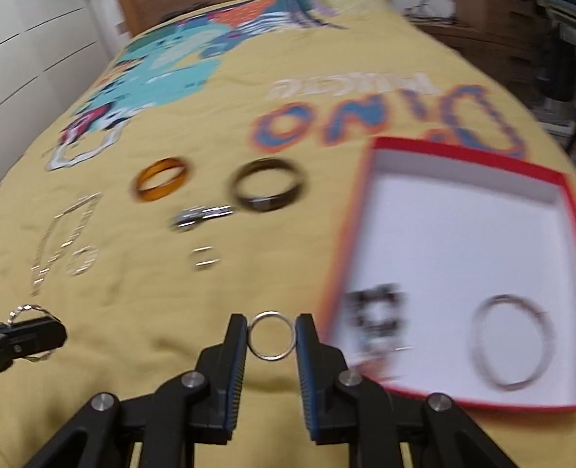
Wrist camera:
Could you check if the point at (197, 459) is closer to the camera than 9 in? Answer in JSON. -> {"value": true}
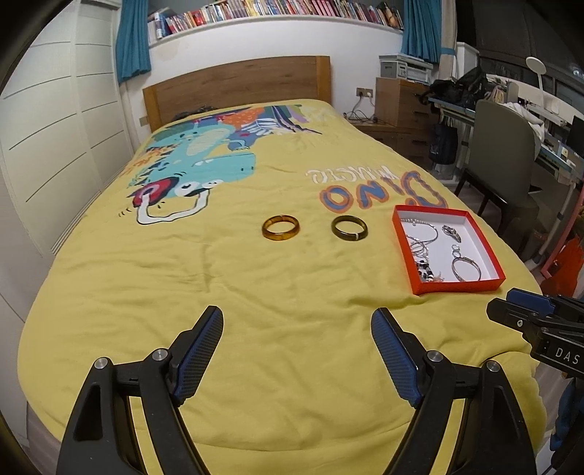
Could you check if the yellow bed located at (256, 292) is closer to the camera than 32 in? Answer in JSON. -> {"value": true}
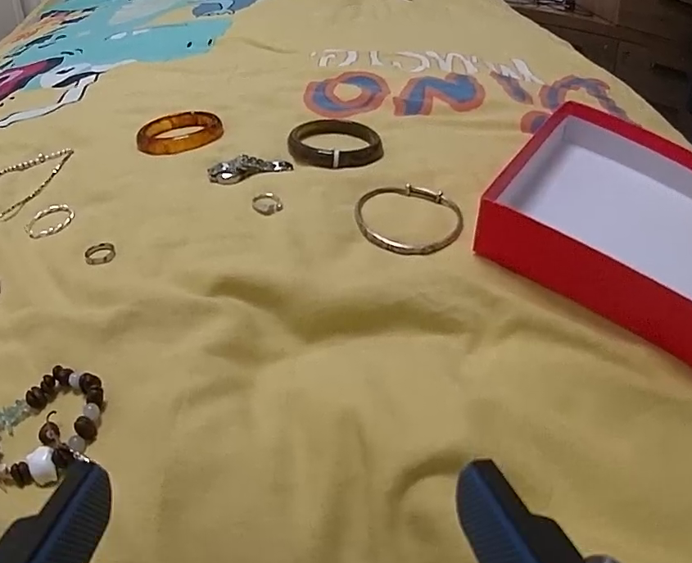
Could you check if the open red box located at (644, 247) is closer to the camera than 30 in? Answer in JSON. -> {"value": true}
